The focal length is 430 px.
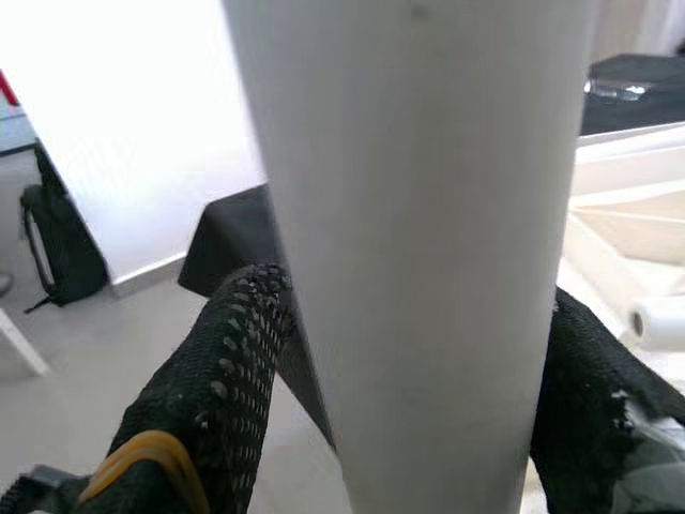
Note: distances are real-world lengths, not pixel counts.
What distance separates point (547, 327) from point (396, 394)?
2.2 cm

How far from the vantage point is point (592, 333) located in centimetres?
6.4

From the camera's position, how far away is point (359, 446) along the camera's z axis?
6.8 centimetres

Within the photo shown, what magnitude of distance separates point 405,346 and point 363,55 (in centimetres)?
3.4

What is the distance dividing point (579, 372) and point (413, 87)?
0.046 m

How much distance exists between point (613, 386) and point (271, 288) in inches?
2.21

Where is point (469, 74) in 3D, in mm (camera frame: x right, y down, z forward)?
(13, -18, 43)

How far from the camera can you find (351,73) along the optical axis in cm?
4.4

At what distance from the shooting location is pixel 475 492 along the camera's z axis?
0.218 feet

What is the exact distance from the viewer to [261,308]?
7.6 cm

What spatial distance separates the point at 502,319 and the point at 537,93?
0.026 meters

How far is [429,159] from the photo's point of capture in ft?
0.155

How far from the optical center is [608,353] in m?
0.061

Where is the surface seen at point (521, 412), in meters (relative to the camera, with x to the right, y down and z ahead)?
(0.025, 0.022, 0.061)

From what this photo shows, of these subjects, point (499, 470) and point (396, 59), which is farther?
point (499, 470)

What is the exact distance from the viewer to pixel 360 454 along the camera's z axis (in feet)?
0.227

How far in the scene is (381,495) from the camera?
72 mm

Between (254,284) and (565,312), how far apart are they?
53mm

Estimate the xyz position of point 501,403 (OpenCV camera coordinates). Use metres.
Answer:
(0.021, 0.020, 0.058)

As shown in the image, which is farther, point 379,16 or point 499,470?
point 499,470
